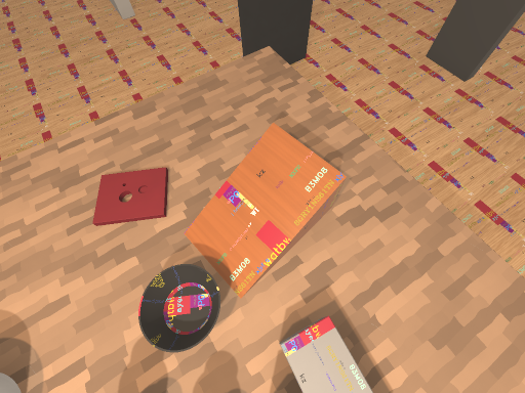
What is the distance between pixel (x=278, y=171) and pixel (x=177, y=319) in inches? Approx. 8.0in.
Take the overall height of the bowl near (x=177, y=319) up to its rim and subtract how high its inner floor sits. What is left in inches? Approx. 1.3in.
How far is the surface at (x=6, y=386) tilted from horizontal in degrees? Approx. 89 degrees.
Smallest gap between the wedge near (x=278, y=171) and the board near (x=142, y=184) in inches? Approx. 1.4in.
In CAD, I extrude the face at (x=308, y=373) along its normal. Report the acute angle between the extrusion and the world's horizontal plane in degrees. Approx. 90 degrees.
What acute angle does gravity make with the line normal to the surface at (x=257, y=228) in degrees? Approx. 25 degrees.
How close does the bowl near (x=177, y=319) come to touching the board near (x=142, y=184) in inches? Approx. 3.5in.
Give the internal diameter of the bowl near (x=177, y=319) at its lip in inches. Approx. 3.1in.
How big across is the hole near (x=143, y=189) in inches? Approx. 0.5in.
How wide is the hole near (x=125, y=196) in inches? Approx. 0.7in.
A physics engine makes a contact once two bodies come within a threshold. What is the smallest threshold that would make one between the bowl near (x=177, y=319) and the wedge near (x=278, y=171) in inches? Approx. 0.9in.
